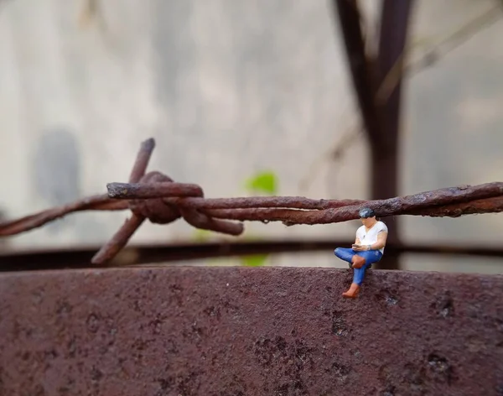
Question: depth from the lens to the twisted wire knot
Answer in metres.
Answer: 0.146

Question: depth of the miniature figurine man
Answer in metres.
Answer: 0.123

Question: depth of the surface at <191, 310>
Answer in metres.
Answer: 0.134

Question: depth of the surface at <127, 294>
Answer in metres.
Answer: 0.138

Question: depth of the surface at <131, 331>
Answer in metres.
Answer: 0.138

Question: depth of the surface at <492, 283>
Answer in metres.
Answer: 0.116

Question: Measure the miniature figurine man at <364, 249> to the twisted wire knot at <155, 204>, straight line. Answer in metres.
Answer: 0.045

